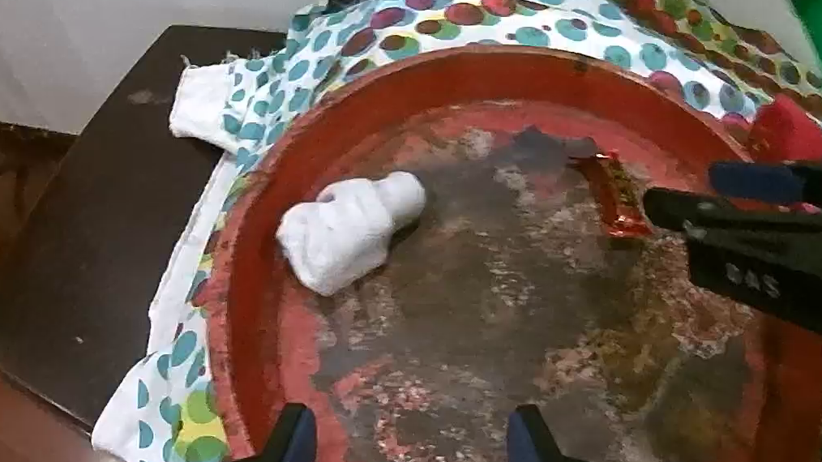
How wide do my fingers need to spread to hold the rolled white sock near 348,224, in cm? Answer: It measures about 4.5 centimetres.
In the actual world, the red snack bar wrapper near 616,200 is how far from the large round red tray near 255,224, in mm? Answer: roughly 189 millimetres
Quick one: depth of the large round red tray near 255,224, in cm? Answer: 22.6 centimetres from the camera.
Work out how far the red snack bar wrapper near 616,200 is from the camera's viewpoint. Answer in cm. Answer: Somewhere near 25.3 centimetres.
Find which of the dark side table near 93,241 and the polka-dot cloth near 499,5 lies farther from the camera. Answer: That's the dark side table.
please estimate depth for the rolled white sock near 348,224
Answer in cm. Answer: Its depth is about 21.5 centimetres.
